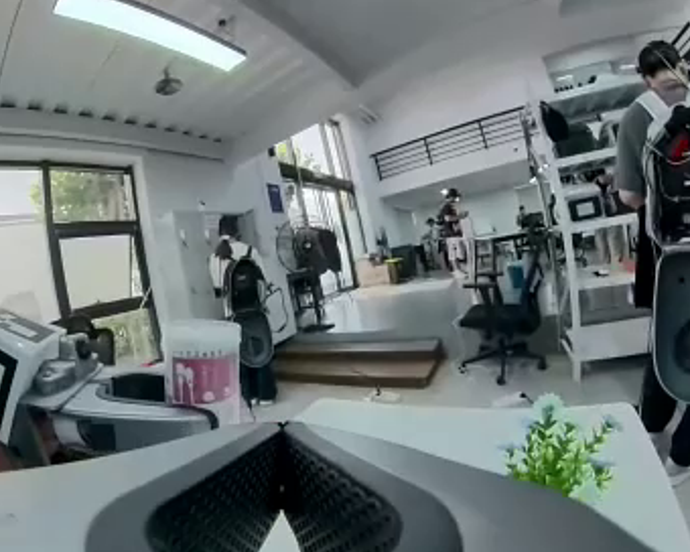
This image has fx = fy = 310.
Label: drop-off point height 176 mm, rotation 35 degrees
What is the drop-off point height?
176 mm
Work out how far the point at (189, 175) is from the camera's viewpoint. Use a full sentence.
The estimated depth of the point at (189, 175) from the camera is 3.11 meters.
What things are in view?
People with backpacks, office chair, standing fan, white shelves, windows, green plant, pink and white tub
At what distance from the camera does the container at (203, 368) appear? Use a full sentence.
The camera sees the container at (203, 368) at a depth of 0.18 meters.
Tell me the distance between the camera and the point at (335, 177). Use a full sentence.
The distance from the camera to the point at (335, 177) is 5.41 meters.
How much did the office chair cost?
I can't tell the chair's price from a photo.
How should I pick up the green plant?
Grip it gently near its base so the leaves and stems don't get crushed.
